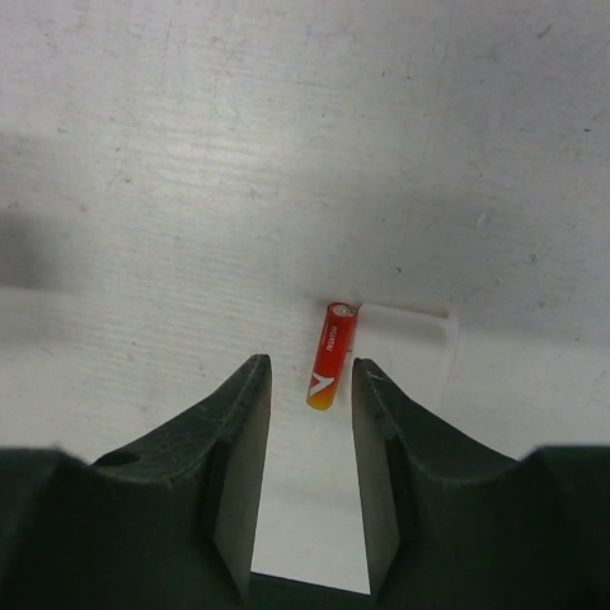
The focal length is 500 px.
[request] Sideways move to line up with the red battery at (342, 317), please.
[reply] right: 1.1 centimeters
